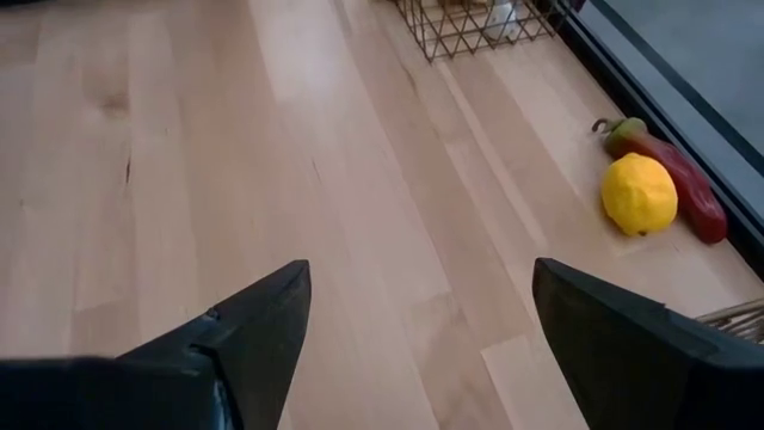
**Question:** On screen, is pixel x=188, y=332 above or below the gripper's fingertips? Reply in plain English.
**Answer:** Pixel x=188, y=332 appears below the gripper's fingertips in the photo.

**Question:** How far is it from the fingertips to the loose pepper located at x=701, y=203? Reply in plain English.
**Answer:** Straight-line range from the fingertips to the loose pepper located at x=701, y=203: 32.8 cm.

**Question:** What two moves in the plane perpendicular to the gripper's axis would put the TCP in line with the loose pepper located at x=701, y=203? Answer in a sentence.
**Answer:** The in-plane displacement from the gripper axis to the loose pepper located at x=701, y=203 amounts to 25.2 cm to the right and 4.7 cm down.

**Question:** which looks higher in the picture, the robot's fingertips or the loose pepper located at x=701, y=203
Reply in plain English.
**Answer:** In the picture, the loose pepper located at x=701, y=203 appears higher than the robot's fingertips.

